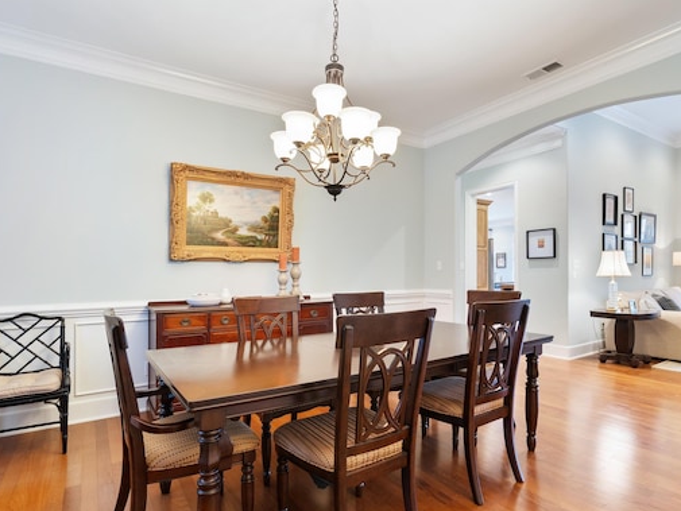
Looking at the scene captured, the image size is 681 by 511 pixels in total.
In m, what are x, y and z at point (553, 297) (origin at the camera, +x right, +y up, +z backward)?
(2.74, -0.54, -5.08)

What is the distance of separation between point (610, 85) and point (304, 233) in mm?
2907

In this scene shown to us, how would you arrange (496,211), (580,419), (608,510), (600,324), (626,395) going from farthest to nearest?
(496,211)
(600,324)
(626,395)
(580,419)
(608,510)

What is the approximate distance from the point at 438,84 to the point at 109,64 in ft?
8.94

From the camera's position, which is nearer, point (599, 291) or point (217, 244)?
point (217, 244)

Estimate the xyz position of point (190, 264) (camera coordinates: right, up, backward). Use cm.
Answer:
(-130, -8, -351)

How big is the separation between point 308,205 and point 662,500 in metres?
3.38

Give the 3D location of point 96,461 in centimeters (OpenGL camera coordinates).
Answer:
(-147, -124, -242)

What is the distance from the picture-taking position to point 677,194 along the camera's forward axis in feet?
21.8

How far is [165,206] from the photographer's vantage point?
3.41 m

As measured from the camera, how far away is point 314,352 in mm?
2071

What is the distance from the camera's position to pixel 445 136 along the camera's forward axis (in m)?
4.67

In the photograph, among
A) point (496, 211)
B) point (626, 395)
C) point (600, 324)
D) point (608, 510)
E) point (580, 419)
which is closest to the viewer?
point (608, 510)

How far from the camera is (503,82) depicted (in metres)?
3.59

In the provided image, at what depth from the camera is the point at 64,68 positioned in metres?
3.08

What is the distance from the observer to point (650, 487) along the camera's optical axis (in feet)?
6.67

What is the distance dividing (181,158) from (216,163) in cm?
29

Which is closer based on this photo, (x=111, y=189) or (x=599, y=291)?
(x=111, y=189)

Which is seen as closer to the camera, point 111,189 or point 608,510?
point 608,510

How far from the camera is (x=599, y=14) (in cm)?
262

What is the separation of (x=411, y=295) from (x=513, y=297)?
77.2 inches

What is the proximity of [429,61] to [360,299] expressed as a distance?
1.99 m

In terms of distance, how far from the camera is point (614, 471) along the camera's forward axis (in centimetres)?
220
